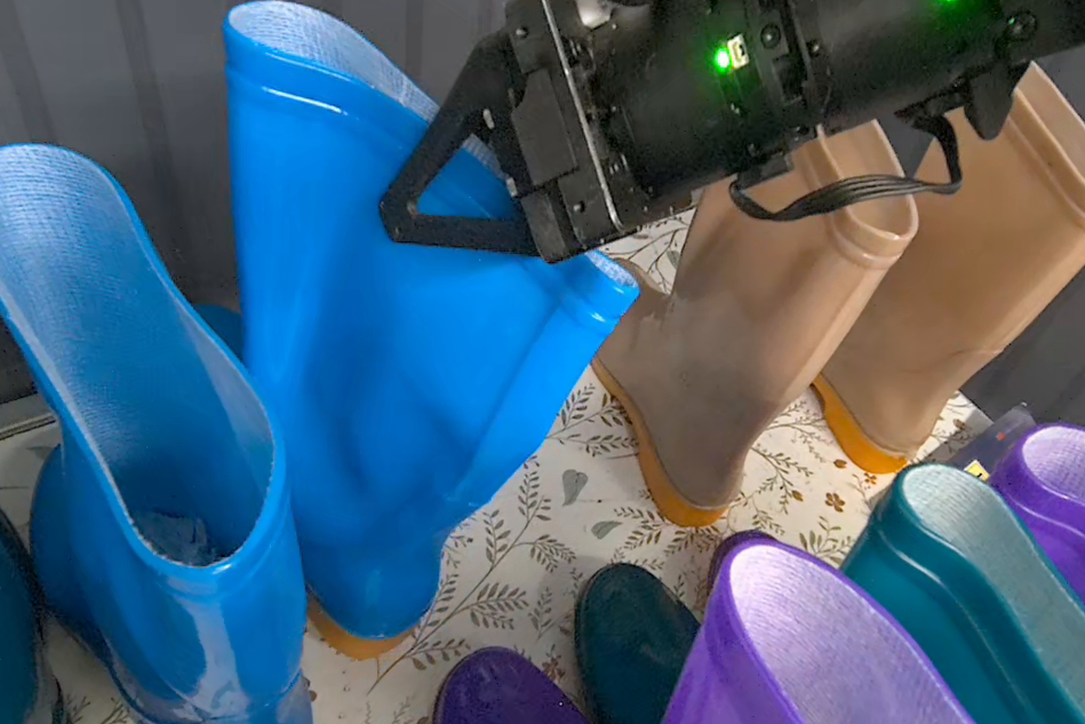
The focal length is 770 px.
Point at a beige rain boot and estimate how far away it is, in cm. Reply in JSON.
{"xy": [1045, 200], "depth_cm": 44.6}
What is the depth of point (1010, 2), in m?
0.184
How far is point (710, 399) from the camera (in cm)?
48.5
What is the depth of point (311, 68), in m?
0.261
